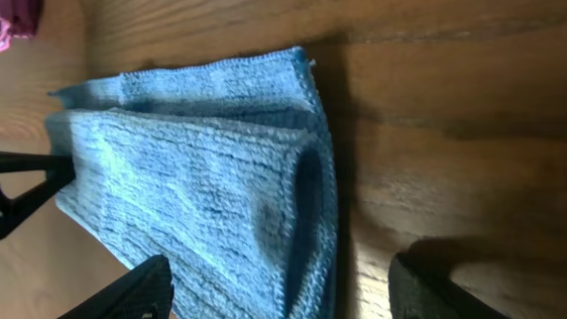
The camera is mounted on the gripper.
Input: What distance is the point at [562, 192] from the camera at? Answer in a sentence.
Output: The estimated depth of the point at [562, 192] from the camera is 7.2cm.
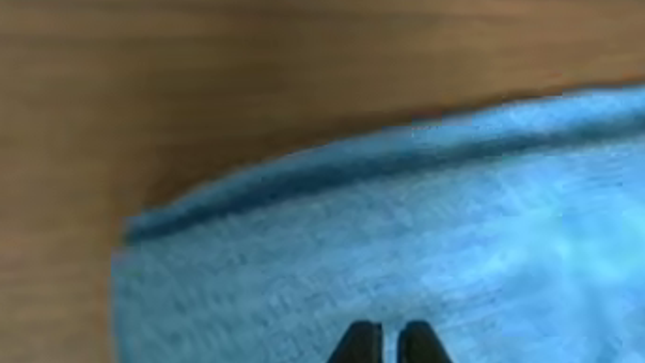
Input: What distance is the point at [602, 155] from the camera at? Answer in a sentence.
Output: The estimated depth of the point at [602, 155] from the camera is 20.8cm.
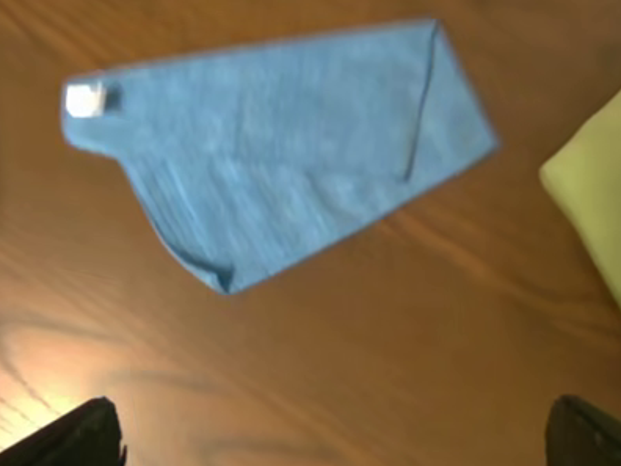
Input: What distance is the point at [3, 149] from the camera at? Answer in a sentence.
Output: The estimated depth of the point at [3, 149] from the camera is 43.4cm.
